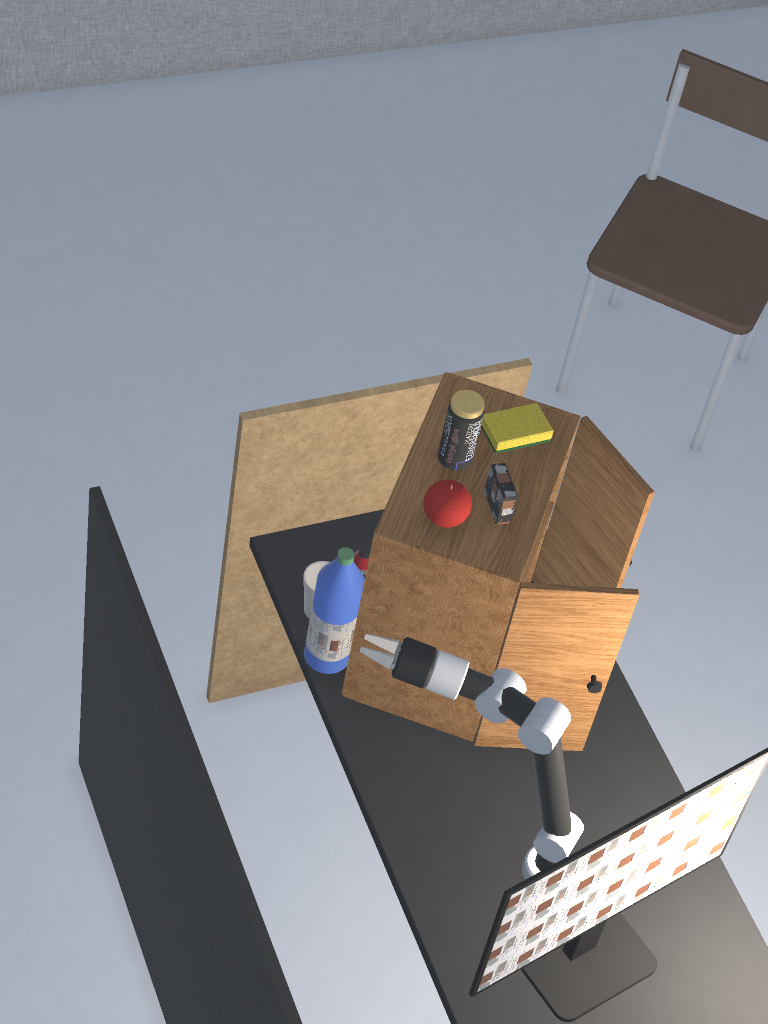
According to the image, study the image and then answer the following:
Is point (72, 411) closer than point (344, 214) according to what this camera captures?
Yes

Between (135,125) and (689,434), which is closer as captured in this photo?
(689,434)

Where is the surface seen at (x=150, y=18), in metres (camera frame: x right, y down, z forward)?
(-0.658, -1.391, 5.987)

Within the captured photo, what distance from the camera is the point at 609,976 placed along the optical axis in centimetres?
368.5

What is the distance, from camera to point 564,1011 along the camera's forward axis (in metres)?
3.630

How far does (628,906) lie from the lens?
3.626m

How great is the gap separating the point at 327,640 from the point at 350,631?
0.151ft

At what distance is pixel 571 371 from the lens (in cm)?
549.7

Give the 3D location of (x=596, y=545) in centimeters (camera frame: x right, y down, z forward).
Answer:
(39.9, 6.3, 398.6)

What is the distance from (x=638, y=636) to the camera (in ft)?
16.647

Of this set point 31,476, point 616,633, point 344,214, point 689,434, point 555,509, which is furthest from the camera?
point 344,214

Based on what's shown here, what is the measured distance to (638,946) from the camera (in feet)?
12.238

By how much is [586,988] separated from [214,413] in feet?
7.037

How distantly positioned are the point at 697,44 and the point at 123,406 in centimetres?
238.6

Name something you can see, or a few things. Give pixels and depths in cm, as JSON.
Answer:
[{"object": "bottle", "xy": [334, 614], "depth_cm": 388.8}, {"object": "box", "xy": [500, 493], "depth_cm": 363.7}]

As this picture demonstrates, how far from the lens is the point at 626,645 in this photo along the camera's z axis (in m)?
5.052

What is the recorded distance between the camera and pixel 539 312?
574.3 cm

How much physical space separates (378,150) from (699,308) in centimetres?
132.6
